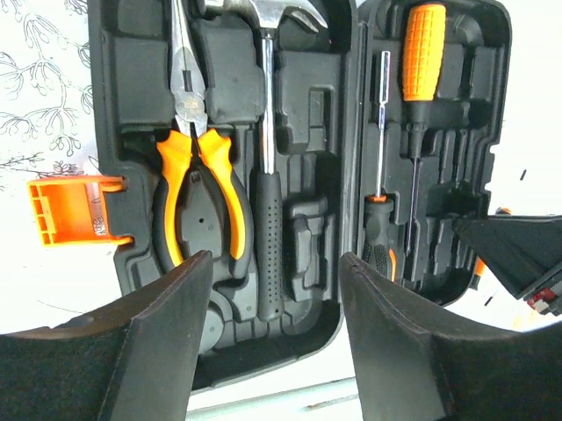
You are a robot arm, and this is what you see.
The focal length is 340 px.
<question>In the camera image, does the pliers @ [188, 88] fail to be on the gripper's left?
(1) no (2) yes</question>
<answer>1</answer>
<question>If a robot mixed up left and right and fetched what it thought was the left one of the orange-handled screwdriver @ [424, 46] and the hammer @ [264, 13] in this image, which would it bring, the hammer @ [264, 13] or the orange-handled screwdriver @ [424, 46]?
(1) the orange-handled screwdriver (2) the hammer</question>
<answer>1</answer>
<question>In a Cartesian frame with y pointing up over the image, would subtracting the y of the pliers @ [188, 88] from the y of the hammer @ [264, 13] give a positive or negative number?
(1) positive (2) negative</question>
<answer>1</answer>
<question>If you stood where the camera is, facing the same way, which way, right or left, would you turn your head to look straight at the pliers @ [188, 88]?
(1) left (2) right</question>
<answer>1</answer>
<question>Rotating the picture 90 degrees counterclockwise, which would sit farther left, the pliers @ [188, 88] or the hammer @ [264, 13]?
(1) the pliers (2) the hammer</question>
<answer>2</answer>
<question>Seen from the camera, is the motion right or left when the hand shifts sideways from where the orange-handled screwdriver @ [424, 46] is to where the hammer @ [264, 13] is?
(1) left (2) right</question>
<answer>1</answer>
